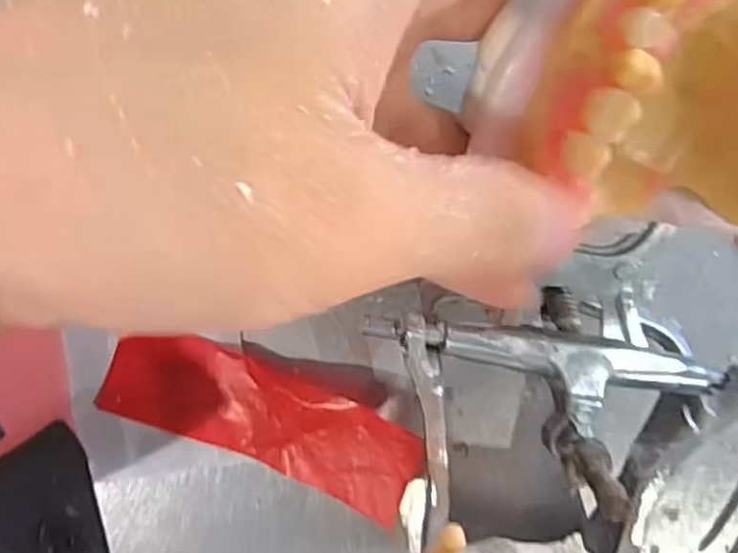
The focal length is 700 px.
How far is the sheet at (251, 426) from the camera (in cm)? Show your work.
Endpoints: (115, 352), (419, 476)
Real size: about 8.5 cm
Size in the image = sqrt((419 - 115)^2 + (476 - 352)^2) = 328 px
Distance = focal length * real size / size in the image = 700 * 8.5 / 328 = 18.1 cm
